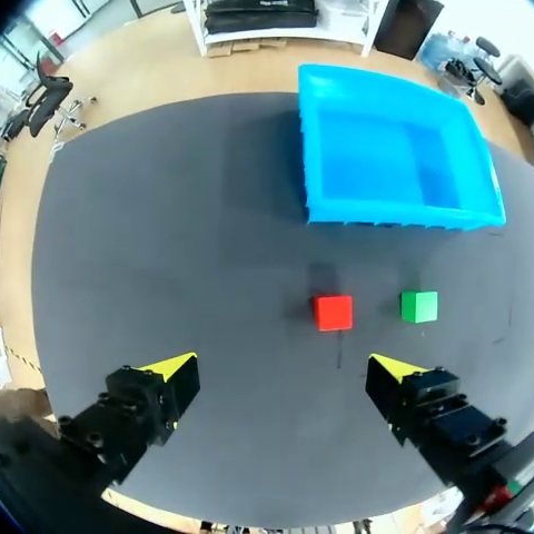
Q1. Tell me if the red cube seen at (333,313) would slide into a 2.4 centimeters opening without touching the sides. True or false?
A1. false

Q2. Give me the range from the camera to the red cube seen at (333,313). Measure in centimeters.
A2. It's about 19.8 centimeters away.

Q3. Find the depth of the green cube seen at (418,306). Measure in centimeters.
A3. Around 19.9 centimeters.

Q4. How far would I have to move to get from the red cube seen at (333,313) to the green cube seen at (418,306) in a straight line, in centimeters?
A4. That's roughly 8.9 centimeters.

